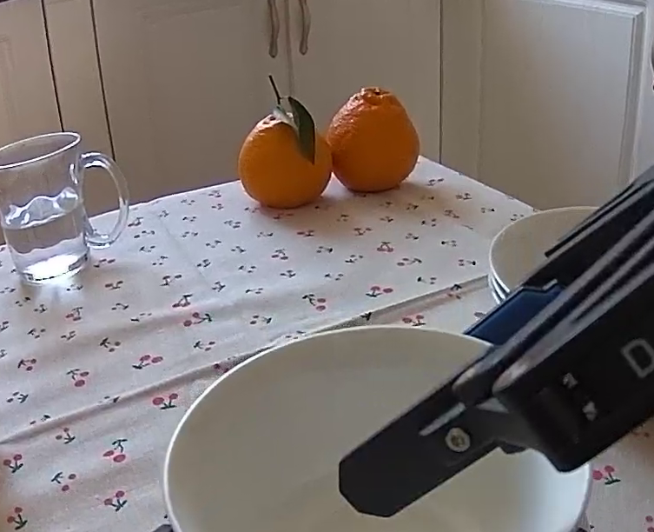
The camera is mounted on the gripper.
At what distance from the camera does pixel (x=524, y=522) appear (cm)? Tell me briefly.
From the lens, pixel (x=524, y=522) is about 14.4 centimeters away.

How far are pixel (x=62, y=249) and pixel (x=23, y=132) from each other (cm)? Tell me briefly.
Going straight from pixel (x=62, y=249) to pixel (x=23, y=132) covers 77.3 centimeters.

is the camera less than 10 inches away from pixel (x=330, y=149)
no

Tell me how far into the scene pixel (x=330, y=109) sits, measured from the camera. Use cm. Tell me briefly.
The range from the camera to pixel (x=330, y=109) is 138.9 centimeters.

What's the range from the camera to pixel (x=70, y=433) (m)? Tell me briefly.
The camera sees pixel (x=70, y=433) at a depth of 0.304 meters.

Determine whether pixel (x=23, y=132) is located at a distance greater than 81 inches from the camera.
no

